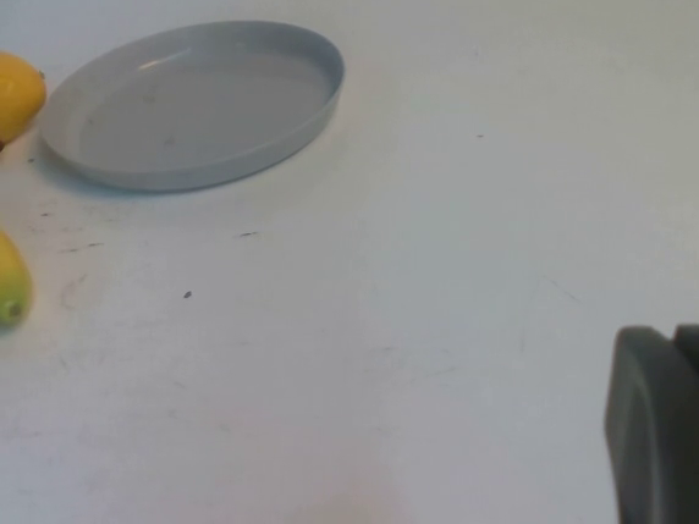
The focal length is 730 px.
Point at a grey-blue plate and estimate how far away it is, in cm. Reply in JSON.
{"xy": [188, 101], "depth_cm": 46.0}
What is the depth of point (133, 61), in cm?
49.0
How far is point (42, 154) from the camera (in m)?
0.424
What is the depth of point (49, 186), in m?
0.401
